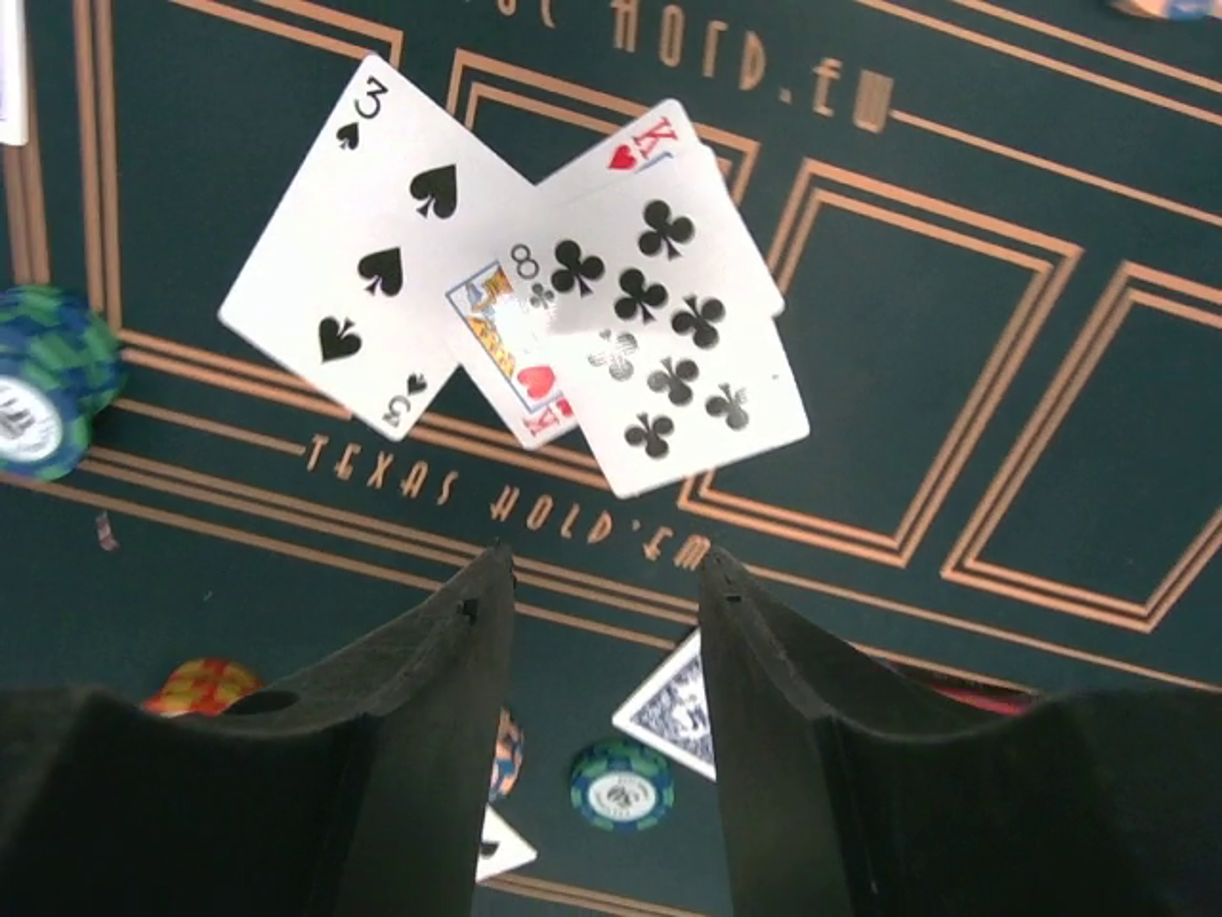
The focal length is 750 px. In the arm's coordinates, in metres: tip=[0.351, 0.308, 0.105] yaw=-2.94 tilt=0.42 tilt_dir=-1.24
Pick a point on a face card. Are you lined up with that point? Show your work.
Face card: pixel (663, 715)
Spot straight below the gripper: (623, 410)
Offset right in the picture ≈ 0.017 m
Offset up in the picture ≈ -0.123 m
Picture right, in the arm's axes = (cos(yaw), sin(yaw)) = (cos(-2.94), sin(-2.94)) = (-0.980, -0.200)
Picture up, in the arm's axes = (-sin(yaw), cos(yaw)) = (0.200, -0.980)
Move = offset right * picture right + offset up * picture up = 0.017 * (-0.980, -0.200) + (-0.123) * (0.200, -0.980) = (-0.041, 0.117) m
New position = tip + move = (0.351, 0.308) + (-0.041, 0.117) = (0.310, 0.425) m
Distance to move = sqrt((-0.041)^2 + 0.117^2) = 0.124 m
Lined up (within 0.02 m)? 0.124 >= 0.02, so no
